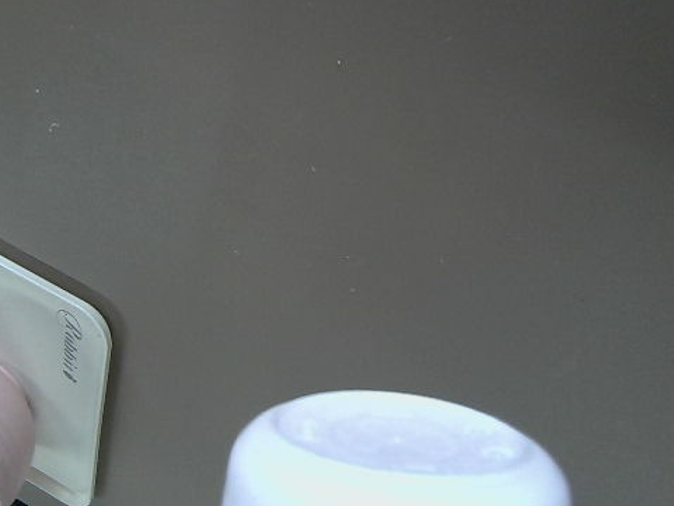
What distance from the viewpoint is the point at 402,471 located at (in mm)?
134

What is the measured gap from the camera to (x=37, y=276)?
0.57 m

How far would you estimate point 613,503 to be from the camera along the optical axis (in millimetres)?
452

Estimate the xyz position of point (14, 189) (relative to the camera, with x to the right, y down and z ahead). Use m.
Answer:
(-0.267, -0.052, 0.530)

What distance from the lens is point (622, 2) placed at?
12.03 inches

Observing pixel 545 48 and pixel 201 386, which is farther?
pixel 201 386

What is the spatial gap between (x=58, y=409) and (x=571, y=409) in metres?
0.49

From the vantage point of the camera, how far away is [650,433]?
1.360ft

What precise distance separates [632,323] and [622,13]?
0.572ft

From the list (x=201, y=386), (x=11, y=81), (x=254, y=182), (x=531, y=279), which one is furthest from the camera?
(x=201, y=386)

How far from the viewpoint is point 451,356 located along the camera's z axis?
17.49 inches

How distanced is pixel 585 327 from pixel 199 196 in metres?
0.27

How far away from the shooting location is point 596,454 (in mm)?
438

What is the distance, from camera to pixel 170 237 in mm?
490

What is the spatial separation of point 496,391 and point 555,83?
0.21 metres

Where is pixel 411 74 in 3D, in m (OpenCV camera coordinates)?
(0.041, -0.099, 0.360)

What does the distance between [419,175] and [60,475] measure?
0.56 meters

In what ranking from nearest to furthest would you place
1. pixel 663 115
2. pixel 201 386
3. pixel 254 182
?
1. pixel 663 115
2. pixel 254 182
3. pixel 201 386

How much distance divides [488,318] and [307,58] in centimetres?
19.7

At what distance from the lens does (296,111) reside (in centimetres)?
39.7

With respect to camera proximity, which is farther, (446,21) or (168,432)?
(168,432)

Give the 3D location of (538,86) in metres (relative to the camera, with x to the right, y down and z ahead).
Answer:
(0.104, -0.086, 0.338)

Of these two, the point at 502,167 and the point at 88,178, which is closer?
the point at 502,167
